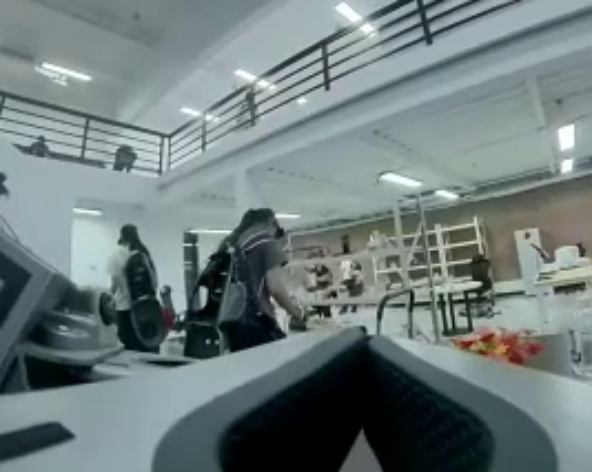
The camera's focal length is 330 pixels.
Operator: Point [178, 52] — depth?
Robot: roughly 225.4 in
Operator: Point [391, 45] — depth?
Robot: roughly 110.9 in
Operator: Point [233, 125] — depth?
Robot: roughly 189.5 in
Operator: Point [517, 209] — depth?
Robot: roughly 220.6 in
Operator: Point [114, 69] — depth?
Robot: roughly 247.7 in
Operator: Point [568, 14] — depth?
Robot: roughly 59.0 in
